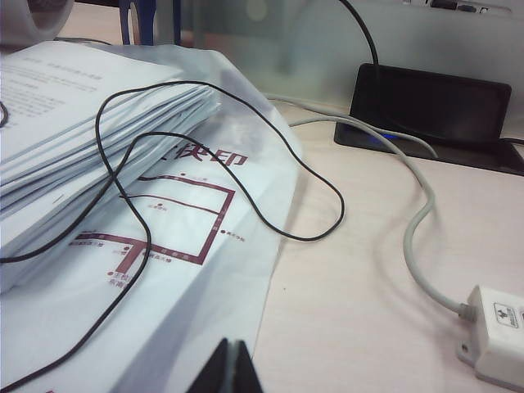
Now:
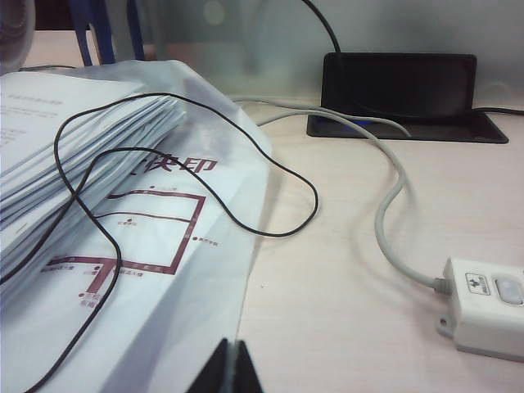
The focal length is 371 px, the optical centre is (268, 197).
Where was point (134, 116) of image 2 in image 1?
[173, 102]
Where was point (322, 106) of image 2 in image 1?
[351, 115]
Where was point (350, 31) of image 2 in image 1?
[390, 45]
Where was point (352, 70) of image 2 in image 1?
[386, 83]
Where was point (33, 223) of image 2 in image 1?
[71, 196]
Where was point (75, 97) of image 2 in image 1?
[115, 75]
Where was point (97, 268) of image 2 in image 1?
[126, 248]
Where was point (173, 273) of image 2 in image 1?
[201, 263]
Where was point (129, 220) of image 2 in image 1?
[160, 205]
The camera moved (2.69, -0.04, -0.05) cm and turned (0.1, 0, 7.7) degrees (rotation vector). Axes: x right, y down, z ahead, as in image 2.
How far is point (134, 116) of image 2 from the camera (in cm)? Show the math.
Match in image 1: (173, 102)
Lens distortion: small
Corrected for the turn = (173, 102) rotated by (-0.1, 0, -7.7) degrees = (161, 116)
Disparity in x = 161 - 134 = 27 px
Pixels from centre = 161 - 268 = -107 px
Depth = (focal length * move right - pixels from centre * move ahead) / disparity = (371 * 2.69 - (-107) * (-0.05)) / 27 = (997.99 - 5.35) / 27 = 992.64 / 27 = 36.8 cm
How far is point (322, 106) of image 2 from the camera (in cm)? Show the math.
Match in image 1: (351, 115)
Lens distortion: small
Corrected for the turn = (351, 115) rotated by (-0.1, 0, -7.7) degrees = (339, 105)
Disparity in x = 339 - 322 = 17 px
Pixels from centre = 339 - 268 = 71 px
Depth = (focal length * move right - pixels from centre * move ahead) / disparity = (371 * 2.69 - 71 * (-0.05)) / 17 = (997.99 - (-3.55)) / 17 = 1001.54 / 17 = 58.9 cm
